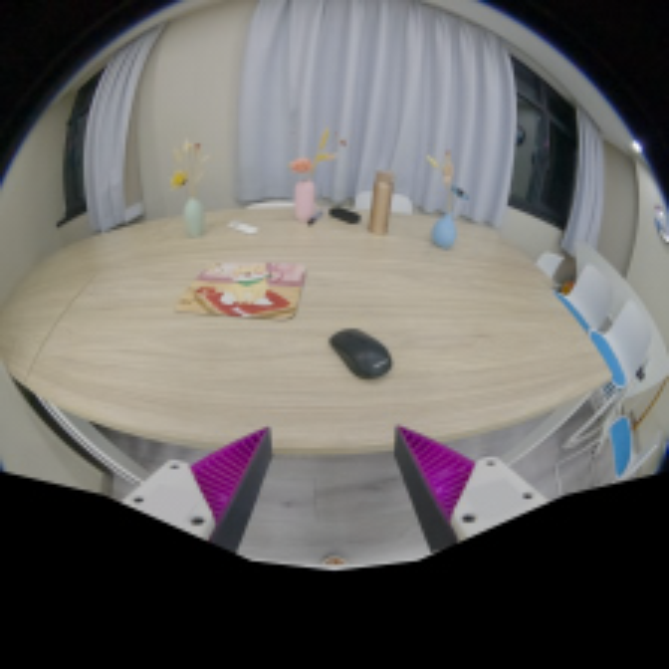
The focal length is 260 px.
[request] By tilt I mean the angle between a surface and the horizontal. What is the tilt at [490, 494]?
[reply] About 40 deg.
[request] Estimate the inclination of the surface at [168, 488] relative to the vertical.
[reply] About 52 deg.
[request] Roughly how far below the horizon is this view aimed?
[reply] About 42 deg.
